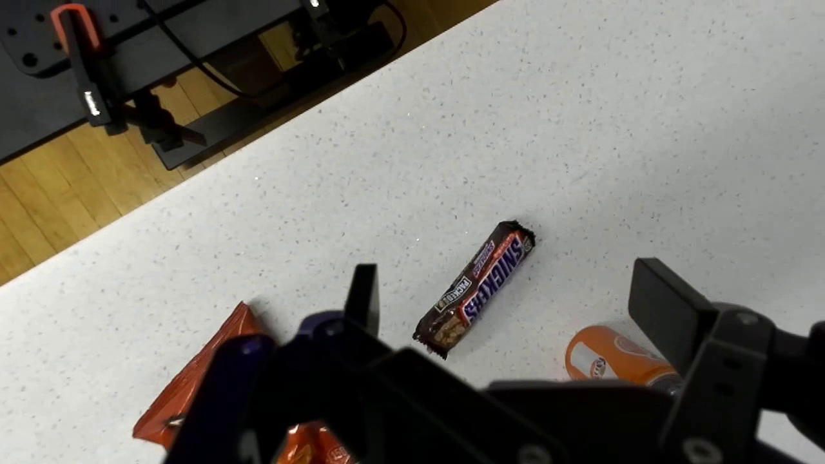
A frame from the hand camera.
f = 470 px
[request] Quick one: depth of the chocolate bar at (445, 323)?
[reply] Close to 372 millimeters.
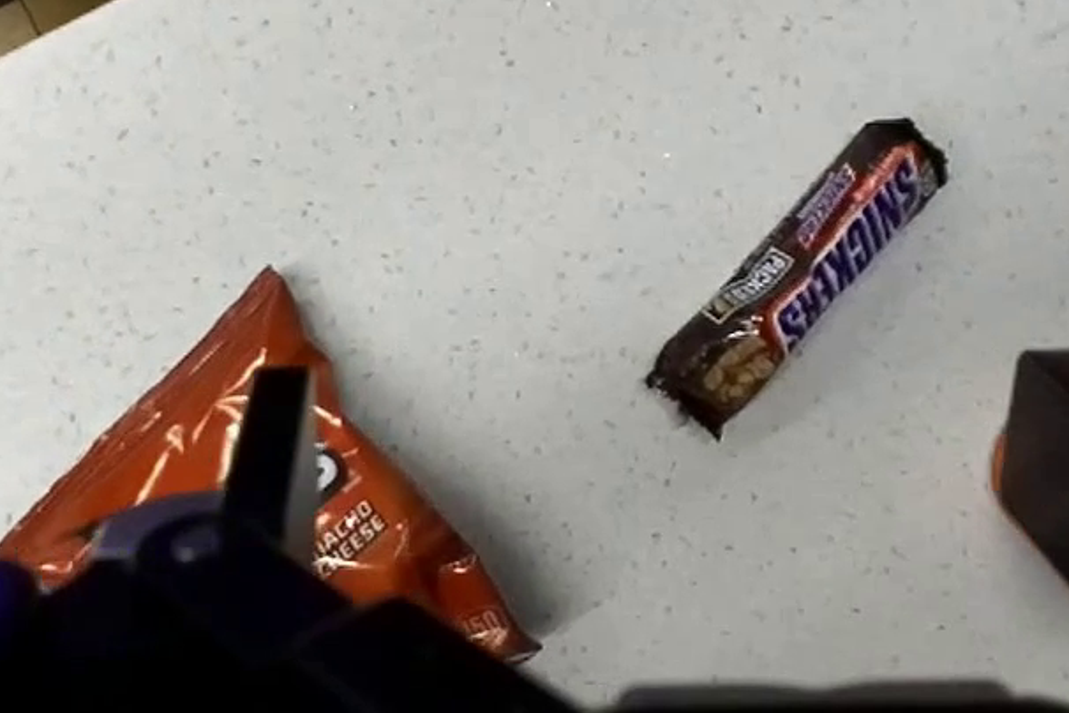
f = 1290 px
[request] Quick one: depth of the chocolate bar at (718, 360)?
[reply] Close to 438 millimeters.
